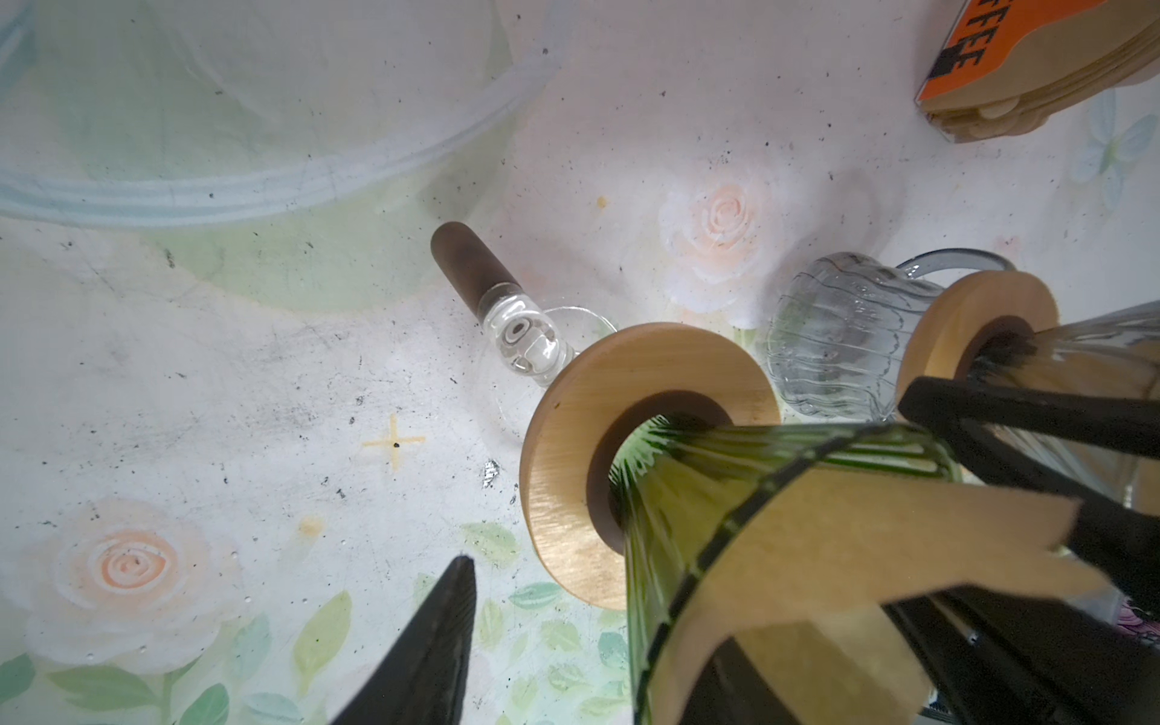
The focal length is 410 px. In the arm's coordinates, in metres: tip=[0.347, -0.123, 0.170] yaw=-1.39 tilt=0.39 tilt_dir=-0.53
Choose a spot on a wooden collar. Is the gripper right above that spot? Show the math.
Wooden collar: at (564, 452)
Spot straight below the gripper: (531, 499)
Gap right in the picture ≈ 0.012 m
Gap up in the picture ≈ 0.014 m
Picture right, in the arm's axes = (cos(yaw), sin(yaw)) = (cos(-1.39), sin(-1.39)) = (0.180, -0.984)
Picture up, in the arm's axes = (-sin(yaw), cos(yaw)) = (0.984, 0.180)
Move = gap right * picture right + gap up * picture up = 0.012 * (0.180, -0.984) + 0.014 * (0.984, 0.180) = (0.016, -0.009) m
Target = tip + move = (0.347, -0.123) + (0.016, -0.009) = (0.363, -0.132) m
Length of the move = sqrt(0.016^2 + (-0.009)^2) = 0.018 m
Lined up (within 0.02 m)? 0.018 < 0.02, so yes
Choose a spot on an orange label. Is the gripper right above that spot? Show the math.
Orange label: at (988, 45)
Spot straight below the gripper: (531, 499)
Gap right in the picture ≈ 0.320 m
Gap up in the picture ≈ 0.202 m
Picture right, in the arm's axes = (cos(yaw), sin(yaw)) = (cos(-1.39), sin(-1.39)) = (0.180, -0.984)
Picture up, in the arm's axes = (-sin(yaw), cos(yaw)) = (0.984, 0.180)
Move = gap right * picture right + gap up * picture up = 0.320 * (0.180, -0.984) + 0.202 * (0.984, 0.180) = (0.256, -0.279) m
Target = tip + move = (0.347, -0.123) + (0.256, -0.279) = (0.603, -0.402) m
Length of the move = sqrt(0.256^2 + (-0.279)^2) = 0.379 m
Lined up (within 0.02 m)? 0.379 >= 0.02, so no
